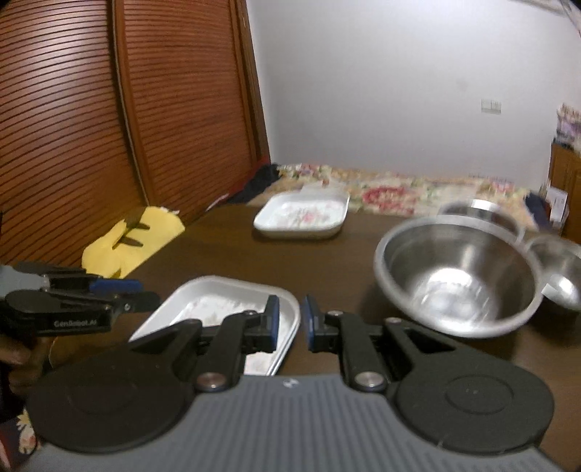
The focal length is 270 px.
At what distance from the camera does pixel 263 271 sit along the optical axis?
13.85 inches

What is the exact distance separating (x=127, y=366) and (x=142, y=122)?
38.62 inches

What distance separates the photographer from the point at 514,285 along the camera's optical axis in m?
0.200

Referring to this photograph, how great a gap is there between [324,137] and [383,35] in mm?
1032

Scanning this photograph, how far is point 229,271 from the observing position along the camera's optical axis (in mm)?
361

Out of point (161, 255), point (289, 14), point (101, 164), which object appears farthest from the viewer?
point (289, 14)

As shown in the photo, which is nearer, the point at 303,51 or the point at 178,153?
the point at 178,153

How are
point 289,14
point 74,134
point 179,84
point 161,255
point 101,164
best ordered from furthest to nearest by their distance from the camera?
point 289,14, point 179,84, point 101,164, point 74,134, point 161,255

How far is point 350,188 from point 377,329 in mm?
1260

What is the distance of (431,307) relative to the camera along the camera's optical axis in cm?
24.7

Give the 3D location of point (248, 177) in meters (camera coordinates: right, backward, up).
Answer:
(-0.235, -1.393, 0.325)

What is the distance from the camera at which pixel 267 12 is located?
1755 millimetres

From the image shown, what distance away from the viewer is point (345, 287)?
0.301m

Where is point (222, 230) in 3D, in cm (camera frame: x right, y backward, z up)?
(-12.7, -47.5, 1.4)

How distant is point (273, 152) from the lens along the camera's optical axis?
245.7cm

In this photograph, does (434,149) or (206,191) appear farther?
(434,149)

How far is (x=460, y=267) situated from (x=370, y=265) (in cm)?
11.5

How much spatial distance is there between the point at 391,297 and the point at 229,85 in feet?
4.293

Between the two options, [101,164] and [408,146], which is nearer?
[101,164]

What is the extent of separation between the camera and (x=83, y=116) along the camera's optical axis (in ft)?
1.943

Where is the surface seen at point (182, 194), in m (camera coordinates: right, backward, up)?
(-0.447, -1.019, 0.178)

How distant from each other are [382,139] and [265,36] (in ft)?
4.572

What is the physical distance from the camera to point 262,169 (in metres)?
1.385
